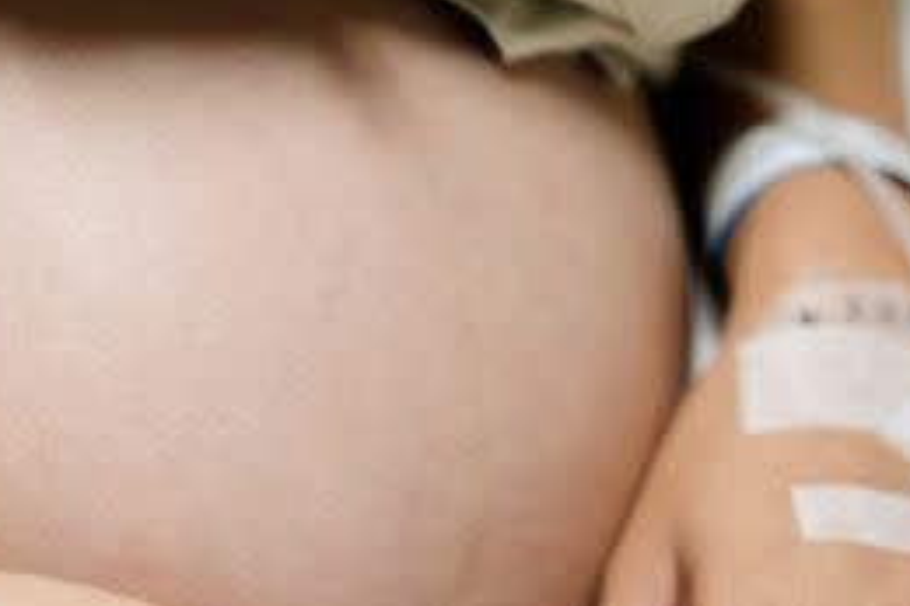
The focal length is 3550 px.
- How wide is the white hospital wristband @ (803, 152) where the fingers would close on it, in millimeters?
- Around 23 millimeters
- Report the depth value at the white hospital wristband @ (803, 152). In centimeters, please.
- Around 103.2 centimeters
